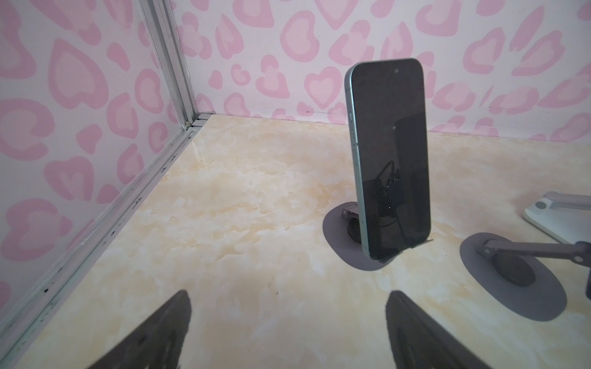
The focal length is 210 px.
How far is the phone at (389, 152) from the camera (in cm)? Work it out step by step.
True size ≈ 14.6 cm
Endpoints: (382, 60), (397, 253)
Size in the image = √((397 - 382)² + (253 - 60)²) = 194 px
Distance from the camera = focal length × true size / size in the image = 210 × 14.6 / 194 = 15.8 cm
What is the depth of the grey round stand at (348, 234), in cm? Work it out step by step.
True size ≈ 7.9 cm
Endpoints: (332, 209), (372, 270)
Size in the image = √((372 - 332)² + (270 - 209)²) = 73 px
Distance from the camera = focal length × true size / size in the image = 210 × 7.9 / 73 = 22.7 cm
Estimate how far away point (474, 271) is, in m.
0.212
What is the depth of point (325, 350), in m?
0.165
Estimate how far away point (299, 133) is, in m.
0.391
